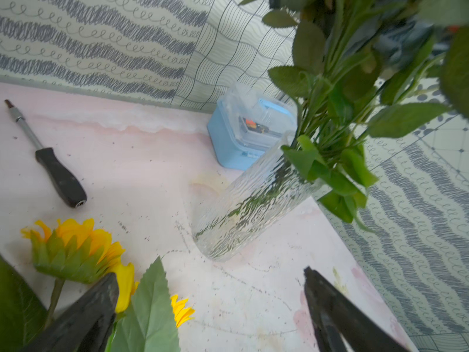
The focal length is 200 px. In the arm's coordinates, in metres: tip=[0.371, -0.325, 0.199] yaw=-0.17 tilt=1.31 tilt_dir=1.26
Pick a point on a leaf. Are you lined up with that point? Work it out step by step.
Leaf: at (13, 313)
Where the gripper would land if lowered straight down: (136, 335)
Offset right in the image ≈ -0.099 m
Offset up in the image ≈ 0.005 m
Image right, in the arm's axes = (cos(yaw), sin(yaw)) = (cos(-0.17), sin(-0.17)) = (0.986, -0.169)
Image up, in the arm's axes = (-sin(yaw), cos(yaw)) = (0.169, 0.986)
Move = offset right × image right + offset up × image up = -0.099 × (0.986, -0.169) + 0.005 × (0.169, 0.986) = (-0.097, 0.022) m
Goal = tip + move = (0.371, -0.325) + (-0.097, 0.022) = (0.274, -0.303) m
Length of the move = √((-0.097)² + 0.022²) = 0.099 m
Lined up (within 0.02 m)? 0.099 ≥ 0.02, so no
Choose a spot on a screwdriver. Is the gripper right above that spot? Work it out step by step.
Screwdriver: at (70, 189)
Where the gripper would land if lowered straight down: (136, 335)
Offset right in the image ≈ -0.114 m
Offset up in the image ≈ 0.126 m
Image right, in the arm's axes = (cos(yaw), sin(yaw)) = (cos(-0.17), sin(-0.17)) = (0.986, -0.169)
Image up, in the arm's axes = (-sin(yaw), cos(yaw)) = (0.169, 0.986)
Move = offset right × image right + offset up × image up = -0.114 × (0.986, -0.169) + 0.126 × (0.169, 0.986) = (-0.091, 0.144) m
Goal = tip + move = (0.371, -0.325) + (-0.091, 0.144) = (0.280, -0.181) m
Length of the move = √((-0.091)² + 0.144²) = 0.170 m
Lined up (within 0.02 m)? 0.170 ≥ 0.02, so no
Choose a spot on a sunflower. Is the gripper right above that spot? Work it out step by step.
Sunflower: at (181, 312)
Where the gripper would land if lowered straight down: (136, 335)
Offset right in the image ≈ 0.038 m
Offset up in the image ≈ 0.019 m
Image right, in the arm's axes = (cos(yaw), sin(yaw)) = (cos(-0.17), sin(-0.17)) = (0.986, -0.169)
Image up, in the arm's axes = (-sin(yaw), cos(yaw)) = (0.169, 0.986)
Move = offset right × image right + offset up × image up = 0.038 × (0.986, -0.169) + 0.019 × (0.169, 0.986) = (0.041, 0.012) m
Goal = tip + move = (0.371, -0.325) + (0.041, 0.012) = (0.412, -0.313) m
Length of the move = √(0.041² + 0.012²) = 0.043 m
Lined up (within 0.02 m)? 0.043 ≥ 0.02, so no
